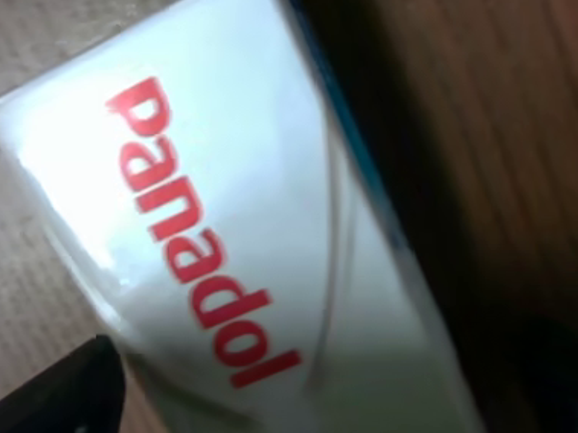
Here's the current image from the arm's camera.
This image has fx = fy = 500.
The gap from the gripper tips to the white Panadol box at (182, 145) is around 5.1 cm.
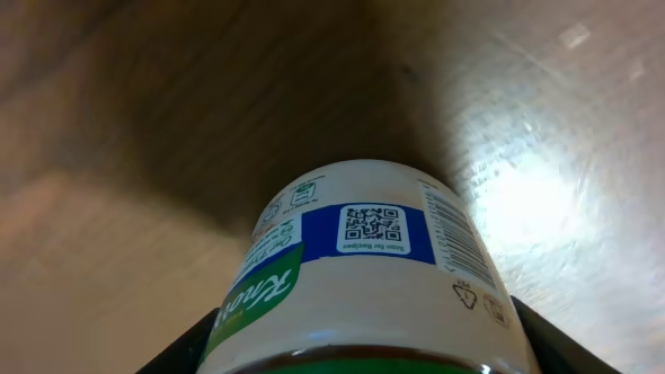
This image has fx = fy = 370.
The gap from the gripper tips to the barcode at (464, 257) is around 4.2 cm.
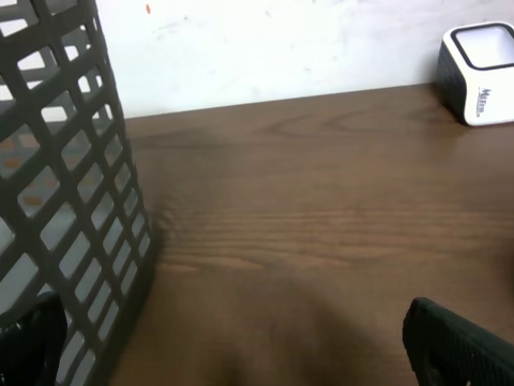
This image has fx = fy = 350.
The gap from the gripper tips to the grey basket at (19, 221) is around 11.0 cm.
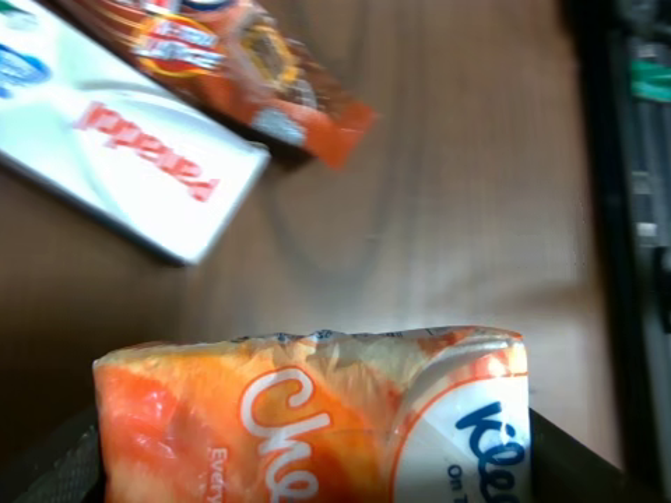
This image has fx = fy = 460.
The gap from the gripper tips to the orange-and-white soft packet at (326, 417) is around 2.4 cm.
